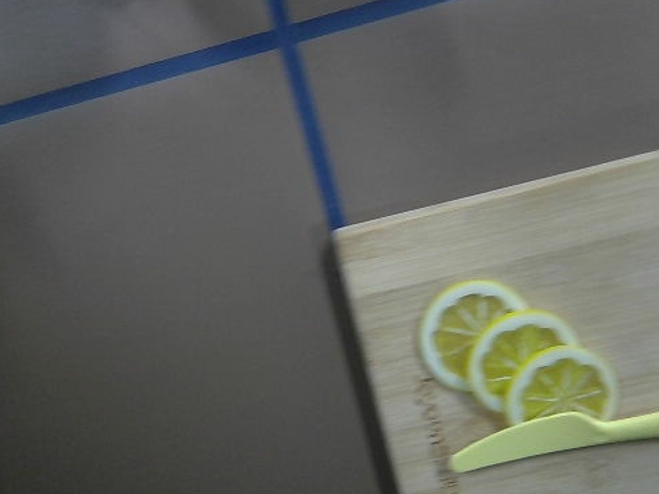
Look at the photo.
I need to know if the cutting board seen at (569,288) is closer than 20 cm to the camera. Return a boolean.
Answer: false
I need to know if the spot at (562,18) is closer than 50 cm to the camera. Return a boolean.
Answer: true
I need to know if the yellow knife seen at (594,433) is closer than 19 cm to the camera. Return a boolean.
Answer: false
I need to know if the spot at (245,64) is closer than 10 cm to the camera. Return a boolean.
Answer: false
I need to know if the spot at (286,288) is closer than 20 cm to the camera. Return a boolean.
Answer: false
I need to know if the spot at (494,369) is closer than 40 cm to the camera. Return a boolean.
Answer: true
